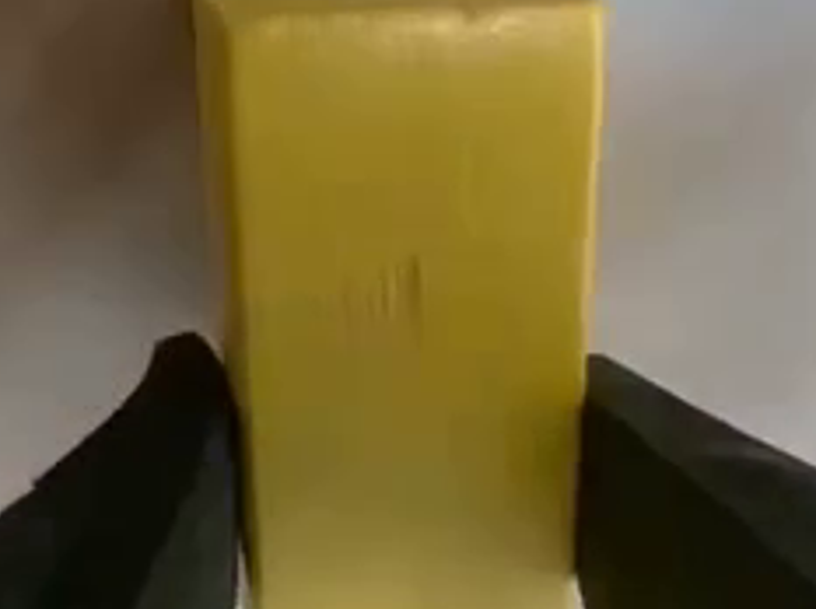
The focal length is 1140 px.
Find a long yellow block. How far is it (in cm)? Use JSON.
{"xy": [400, 75], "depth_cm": 8.6}
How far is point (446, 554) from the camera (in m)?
0.10
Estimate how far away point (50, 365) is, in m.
0.12
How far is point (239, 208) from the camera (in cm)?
8.7
